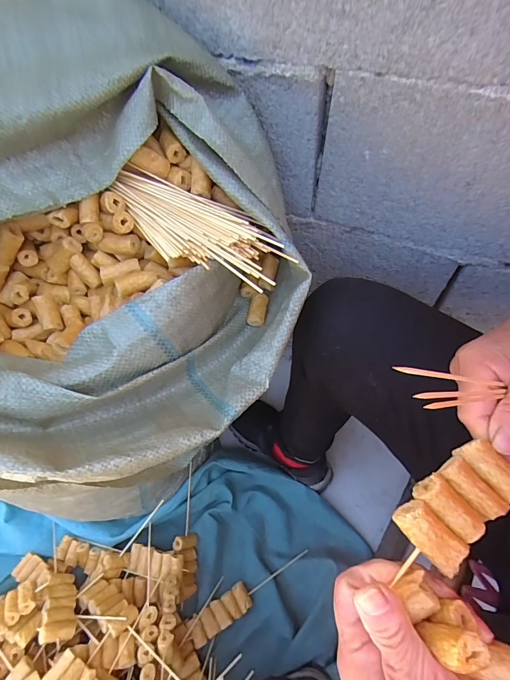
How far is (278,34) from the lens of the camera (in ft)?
1.27

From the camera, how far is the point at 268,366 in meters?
0.34

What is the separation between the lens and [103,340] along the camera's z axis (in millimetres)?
326

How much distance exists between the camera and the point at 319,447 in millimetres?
595

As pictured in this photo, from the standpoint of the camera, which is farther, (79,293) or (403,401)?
(79,293)

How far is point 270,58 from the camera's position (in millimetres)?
408

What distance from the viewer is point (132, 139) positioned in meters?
0.37

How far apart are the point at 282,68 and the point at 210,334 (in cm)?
30.8

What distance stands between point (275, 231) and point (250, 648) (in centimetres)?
62.2

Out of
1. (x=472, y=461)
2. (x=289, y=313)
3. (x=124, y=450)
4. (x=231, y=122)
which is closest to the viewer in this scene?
(x=472, y=461)

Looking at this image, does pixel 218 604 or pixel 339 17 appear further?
pixel 218 604

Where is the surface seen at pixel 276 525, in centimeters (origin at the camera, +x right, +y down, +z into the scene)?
(3.9, 34.0, 66.7)

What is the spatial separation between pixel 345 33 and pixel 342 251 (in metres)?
0.28

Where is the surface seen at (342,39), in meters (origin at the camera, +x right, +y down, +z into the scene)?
(0.089, -0.304, 0.374)

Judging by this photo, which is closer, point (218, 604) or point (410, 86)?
point (410, 86)

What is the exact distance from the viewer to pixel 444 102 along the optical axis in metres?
0.39

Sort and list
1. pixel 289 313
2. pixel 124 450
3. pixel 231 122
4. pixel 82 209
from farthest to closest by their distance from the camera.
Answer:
pixel 231 122, pixel 82 209, pixel 289 313, pixel 124 450

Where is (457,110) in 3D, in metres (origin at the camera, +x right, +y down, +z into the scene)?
(0.213, -0.242, 0.389)

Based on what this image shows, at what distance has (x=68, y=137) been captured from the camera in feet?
1.24

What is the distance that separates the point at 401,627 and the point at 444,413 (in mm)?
211

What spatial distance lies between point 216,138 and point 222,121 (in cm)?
9.2

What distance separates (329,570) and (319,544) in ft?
0.19

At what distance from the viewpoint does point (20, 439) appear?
0.994 ft
